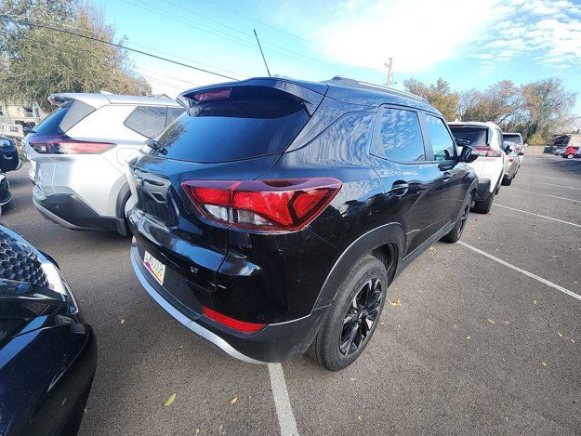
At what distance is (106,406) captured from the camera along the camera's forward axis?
175 centimetres

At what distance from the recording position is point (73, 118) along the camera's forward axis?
3.27 meters

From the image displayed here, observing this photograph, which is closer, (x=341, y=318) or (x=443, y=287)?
(x=341, y=318)

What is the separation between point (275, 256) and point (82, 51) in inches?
1016

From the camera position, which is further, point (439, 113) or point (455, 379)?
point (439, 113)

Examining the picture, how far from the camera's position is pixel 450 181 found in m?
3.17

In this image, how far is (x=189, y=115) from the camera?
212 cm

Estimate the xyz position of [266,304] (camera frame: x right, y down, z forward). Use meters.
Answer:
(-0.12, 0.43, 1.41)

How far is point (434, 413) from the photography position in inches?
70.6

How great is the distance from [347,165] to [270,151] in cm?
47

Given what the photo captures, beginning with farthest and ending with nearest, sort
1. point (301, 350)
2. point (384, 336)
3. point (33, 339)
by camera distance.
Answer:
point (384, 336) > point (301, 350) > point (33, 339)

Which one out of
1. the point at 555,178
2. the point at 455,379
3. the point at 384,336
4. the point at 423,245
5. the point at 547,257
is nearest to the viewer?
the point at 455,379

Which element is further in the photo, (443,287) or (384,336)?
(443,287)

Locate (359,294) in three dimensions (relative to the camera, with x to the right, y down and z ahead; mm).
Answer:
(495, 549, 2021)

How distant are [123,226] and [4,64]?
27243mm

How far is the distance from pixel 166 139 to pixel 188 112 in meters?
0.27

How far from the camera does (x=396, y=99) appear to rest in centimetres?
230

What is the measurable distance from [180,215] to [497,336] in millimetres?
2867

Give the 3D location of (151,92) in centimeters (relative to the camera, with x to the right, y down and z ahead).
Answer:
(-2230, -2007, 4545)

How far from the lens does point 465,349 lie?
7.70 ft

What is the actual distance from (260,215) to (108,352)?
6.01 feet

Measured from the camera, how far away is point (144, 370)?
6.61 feet

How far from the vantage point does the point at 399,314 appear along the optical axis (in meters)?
2.76
